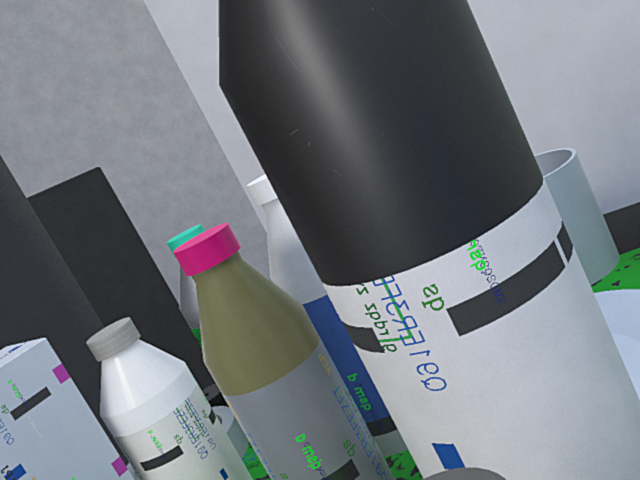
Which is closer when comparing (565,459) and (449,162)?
(449,162)

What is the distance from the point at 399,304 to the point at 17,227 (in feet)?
2.340

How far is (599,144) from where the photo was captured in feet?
2.414

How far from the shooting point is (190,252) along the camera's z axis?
1.034ft

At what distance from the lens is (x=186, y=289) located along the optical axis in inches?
20.20

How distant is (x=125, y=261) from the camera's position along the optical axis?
1.677m

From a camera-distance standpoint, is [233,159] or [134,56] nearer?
[233,159]

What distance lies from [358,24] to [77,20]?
140.49 inches

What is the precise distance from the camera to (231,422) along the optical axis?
0.517 meters

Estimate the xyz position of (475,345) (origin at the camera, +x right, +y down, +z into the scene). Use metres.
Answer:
(0.049, 0.033, 0.213)

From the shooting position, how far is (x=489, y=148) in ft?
0.681

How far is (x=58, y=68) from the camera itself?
3.382m

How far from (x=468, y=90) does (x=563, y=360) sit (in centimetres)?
9.1

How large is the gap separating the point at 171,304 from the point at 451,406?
1.610 meters

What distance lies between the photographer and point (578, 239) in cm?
49.3

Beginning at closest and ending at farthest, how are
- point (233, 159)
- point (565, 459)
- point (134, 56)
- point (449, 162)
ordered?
point (449, 162)
point (565, 459)
point (233, 159)
point (134, 56)

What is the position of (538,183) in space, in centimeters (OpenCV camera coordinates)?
(7.2, -1.9, 22.3)

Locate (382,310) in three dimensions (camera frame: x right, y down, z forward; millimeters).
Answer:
(20, 23, 220)

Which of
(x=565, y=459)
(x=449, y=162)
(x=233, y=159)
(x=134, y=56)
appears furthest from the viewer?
(x=134, y=56)

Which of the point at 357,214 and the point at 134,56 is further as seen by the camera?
the point at 134,56

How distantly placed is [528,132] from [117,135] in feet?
9.956

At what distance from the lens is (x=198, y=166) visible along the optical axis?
3.594 metres
